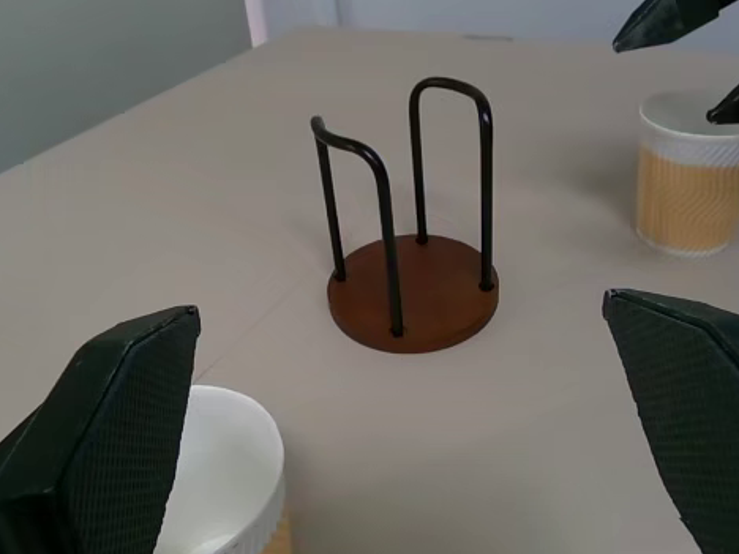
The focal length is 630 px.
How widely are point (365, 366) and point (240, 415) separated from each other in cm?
12.4

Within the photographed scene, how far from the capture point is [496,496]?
27.1 cm

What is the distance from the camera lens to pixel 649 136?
34.4cm

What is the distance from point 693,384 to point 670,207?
0.310 metres

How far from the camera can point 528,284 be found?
14.43 inches

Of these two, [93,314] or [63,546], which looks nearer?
[63,546]

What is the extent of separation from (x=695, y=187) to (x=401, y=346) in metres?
0.182

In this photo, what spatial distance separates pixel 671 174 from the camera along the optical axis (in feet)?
1.137

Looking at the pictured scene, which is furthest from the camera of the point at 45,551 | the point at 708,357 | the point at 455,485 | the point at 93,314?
the point at 93,314

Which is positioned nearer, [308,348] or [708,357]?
[708,357]

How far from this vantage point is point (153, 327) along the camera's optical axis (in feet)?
0.277

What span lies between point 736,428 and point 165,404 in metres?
0.071

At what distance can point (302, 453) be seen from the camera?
0.293 m

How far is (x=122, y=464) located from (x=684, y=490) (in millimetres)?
73

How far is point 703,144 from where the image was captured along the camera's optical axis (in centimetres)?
32.7

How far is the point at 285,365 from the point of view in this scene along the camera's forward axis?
335 mm

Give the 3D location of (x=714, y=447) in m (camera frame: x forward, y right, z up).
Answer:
(0.079, 0.042, -0.021)

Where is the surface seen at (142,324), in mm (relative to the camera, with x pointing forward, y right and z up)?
(87, -32, -7)

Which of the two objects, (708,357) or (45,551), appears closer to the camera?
(45,551)

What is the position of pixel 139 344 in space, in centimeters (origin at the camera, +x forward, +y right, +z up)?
(7.8, -2.9, -0.9)

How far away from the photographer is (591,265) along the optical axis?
14.75 inches

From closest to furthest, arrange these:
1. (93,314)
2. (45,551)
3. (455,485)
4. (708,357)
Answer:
(45,551), (708,357), (455,485), (93,314)

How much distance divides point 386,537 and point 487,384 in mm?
94
